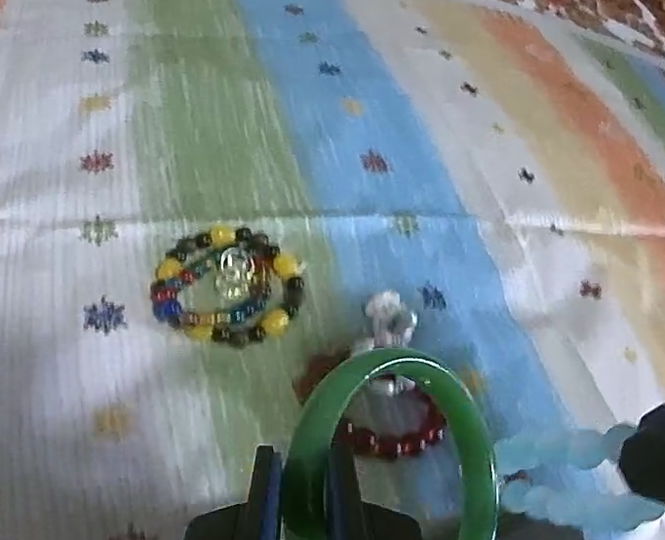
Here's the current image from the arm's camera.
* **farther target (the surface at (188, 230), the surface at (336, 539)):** the surface at (188, 230)
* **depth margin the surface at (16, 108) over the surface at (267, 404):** 7.2 cm
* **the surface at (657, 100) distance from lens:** 76.5 cm
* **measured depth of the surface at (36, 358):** 25.2 cm
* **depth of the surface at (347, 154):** 41.8 cm
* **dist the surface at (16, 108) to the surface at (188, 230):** 15.8 cm
